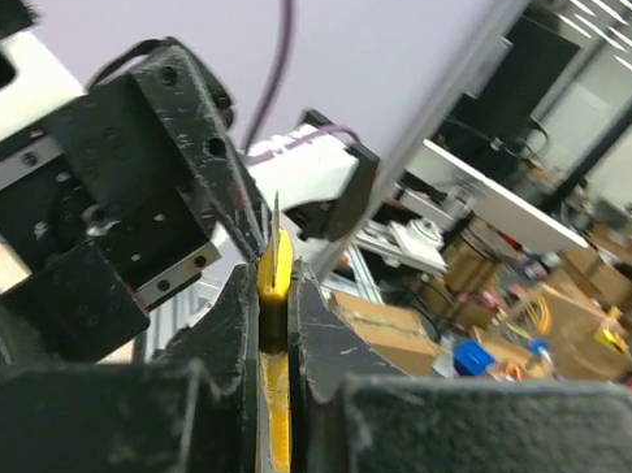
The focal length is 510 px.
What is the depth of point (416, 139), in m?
0.88
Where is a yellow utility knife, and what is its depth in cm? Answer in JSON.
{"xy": [276, 261], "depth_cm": 12.4}
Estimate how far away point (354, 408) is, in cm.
3.2
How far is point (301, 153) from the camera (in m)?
0.46
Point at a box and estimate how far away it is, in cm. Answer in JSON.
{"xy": [392, 332], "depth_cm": 88.8}
